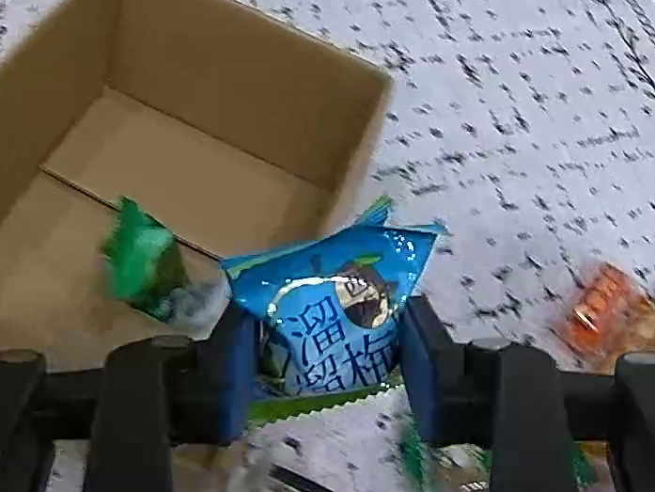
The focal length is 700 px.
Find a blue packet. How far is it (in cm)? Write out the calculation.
Position in the image: (325, 300)
Endpoints: (327, 237), (381, 382)
Span in the image = √((381 − 327)² + (382 − 237)²) = 155 px
Actual span ≈ 2.9 cm
Depth = focal length × actual span / span in the image = 700 × 2.9 / 155 = 13.1 cm
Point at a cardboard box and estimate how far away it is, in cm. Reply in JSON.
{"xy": [152, 88], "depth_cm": 37.6}
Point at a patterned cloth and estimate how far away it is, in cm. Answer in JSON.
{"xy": [544, 63], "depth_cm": 47.7}
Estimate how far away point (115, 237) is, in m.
0.298
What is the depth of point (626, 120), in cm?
45.5
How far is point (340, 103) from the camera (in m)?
0.336
